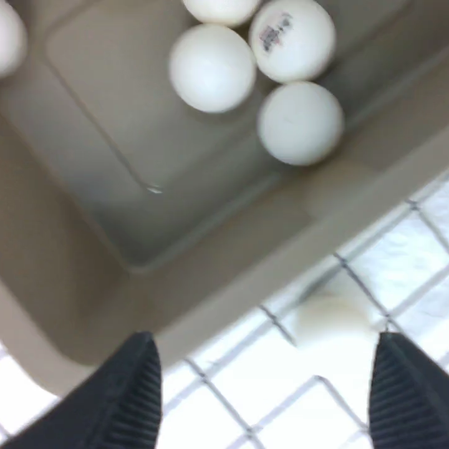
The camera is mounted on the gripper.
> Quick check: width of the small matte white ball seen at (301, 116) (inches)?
1.6
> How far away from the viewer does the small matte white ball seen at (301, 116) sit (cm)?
26.5
